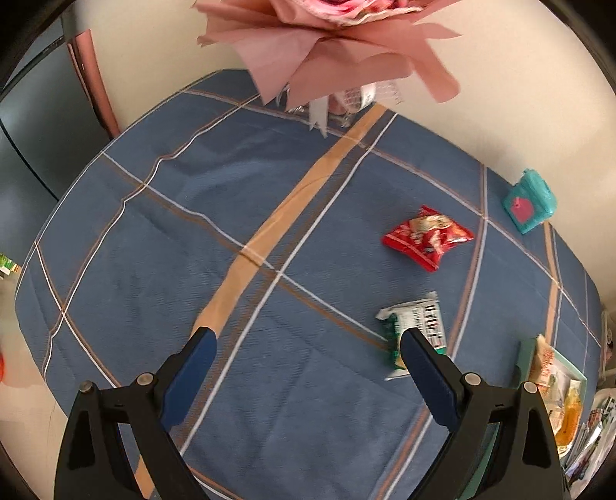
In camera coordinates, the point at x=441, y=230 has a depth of 0.21 m.
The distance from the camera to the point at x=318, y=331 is 0.20 m.
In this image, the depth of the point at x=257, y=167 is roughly 0.27 m.
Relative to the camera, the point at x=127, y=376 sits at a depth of 0.16 m.
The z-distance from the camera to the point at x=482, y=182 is 0.31 m.
